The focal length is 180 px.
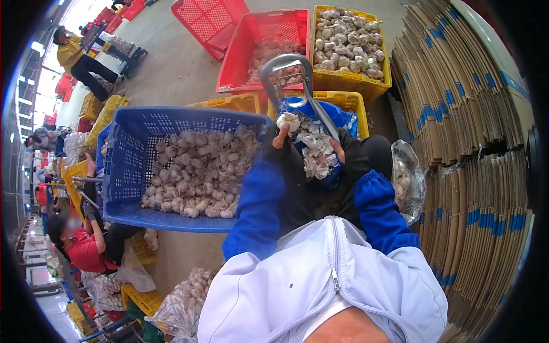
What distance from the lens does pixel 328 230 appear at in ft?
0.946

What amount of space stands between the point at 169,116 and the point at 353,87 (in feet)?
2.680

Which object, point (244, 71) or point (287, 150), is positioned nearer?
point (287, 150)

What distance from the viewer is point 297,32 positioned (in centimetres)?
84.4

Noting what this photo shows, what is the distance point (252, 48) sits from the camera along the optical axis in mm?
968

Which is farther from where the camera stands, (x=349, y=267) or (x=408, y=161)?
(x=408, y=161)

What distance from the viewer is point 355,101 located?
0.626 m

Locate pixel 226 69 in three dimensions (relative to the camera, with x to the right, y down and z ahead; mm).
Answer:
(-224, -506, 762)

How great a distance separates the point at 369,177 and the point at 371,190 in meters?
0.031

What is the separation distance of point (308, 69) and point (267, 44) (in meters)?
0.824

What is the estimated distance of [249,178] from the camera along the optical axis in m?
0.415

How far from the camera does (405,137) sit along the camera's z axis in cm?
67.7

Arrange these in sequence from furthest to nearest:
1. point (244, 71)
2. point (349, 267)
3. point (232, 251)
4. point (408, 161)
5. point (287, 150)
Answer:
1. point (244, 71)
2. point (408, 161)
3. point (287, 150)
4. point (232, 251)
5. point (349, 267)

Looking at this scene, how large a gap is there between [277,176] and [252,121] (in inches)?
10.75

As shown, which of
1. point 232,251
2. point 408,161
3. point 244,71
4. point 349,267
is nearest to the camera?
point 349,267

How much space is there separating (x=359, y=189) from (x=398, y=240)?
0.155m

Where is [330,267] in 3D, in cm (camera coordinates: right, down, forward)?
(8.7, 14.5, 22.2)

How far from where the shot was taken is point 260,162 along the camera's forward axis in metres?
0.421

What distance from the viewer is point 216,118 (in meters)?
0.589

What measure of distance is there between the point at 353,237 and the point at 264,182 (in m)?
0.229

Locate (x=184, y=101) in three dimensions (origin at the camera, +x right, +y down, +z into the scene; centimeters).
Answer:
(-65.2, -51.1, 112.8)

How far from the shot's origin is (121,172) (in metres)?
0.454
